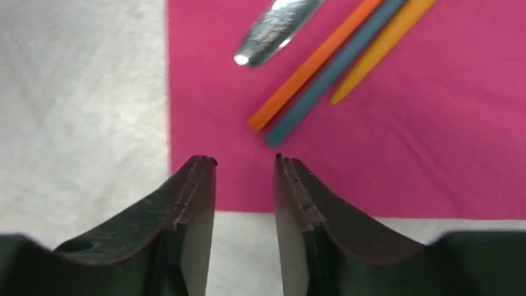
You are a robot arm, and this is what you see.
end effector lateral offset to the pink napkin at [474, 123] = Right by 10.1 centimetres.
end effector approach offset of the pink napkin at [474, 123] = 3.2 centimetres.
